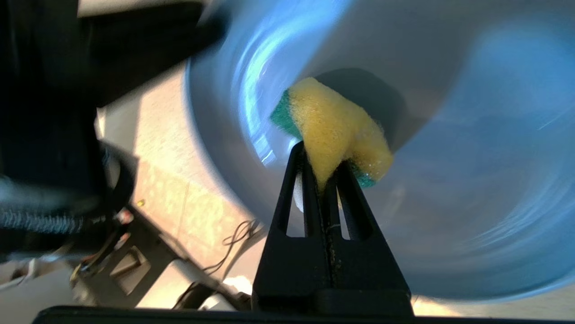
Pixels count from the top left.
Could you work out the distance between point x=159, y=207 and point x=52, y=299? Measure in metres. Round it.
Roughly 0.75 metres in a straight line.
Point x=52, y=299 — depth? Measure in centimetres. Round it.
Around 161 centimetres.
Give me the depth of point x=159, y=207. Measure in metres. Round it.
I'd say 1.72 metres.
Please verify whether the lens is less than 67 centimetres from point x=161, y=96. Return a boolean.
True
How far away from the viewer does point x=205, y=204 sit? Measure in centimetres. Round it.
I'd say 155 centimetres.
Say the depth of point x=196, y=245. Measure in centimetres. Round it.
Roughly 163 centimetres from the viewpoint.
